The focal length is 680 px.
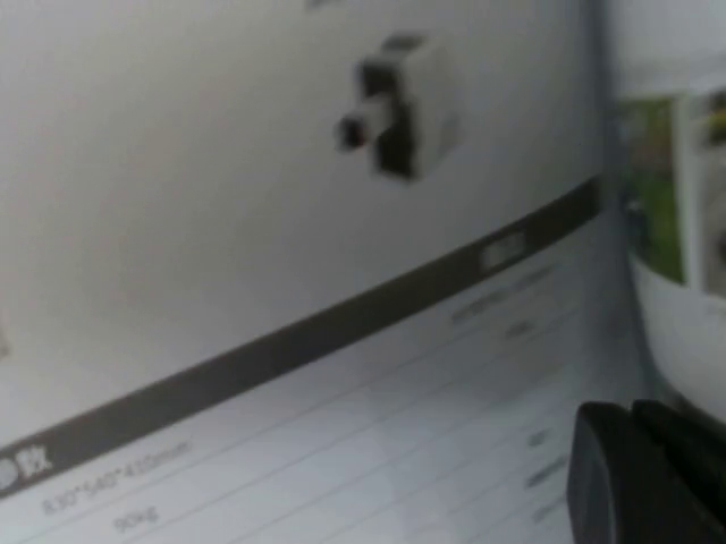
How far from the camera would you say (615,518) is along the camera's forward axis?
0.077 metres

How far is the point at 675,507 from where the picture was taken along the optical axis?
7.8 centimetres

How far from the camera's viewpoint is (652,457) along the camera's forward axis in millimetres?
90

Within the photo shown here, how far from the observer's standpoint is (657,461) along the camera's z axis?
0.089 metres

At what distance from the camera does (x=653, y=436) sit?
0.324ft

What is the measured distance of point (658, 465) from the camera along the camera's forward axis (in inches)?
3.46

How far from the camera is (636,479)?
0.276 ft

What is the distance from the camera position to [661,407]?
0.108 meters

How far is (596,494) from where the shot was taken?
0.097 metres
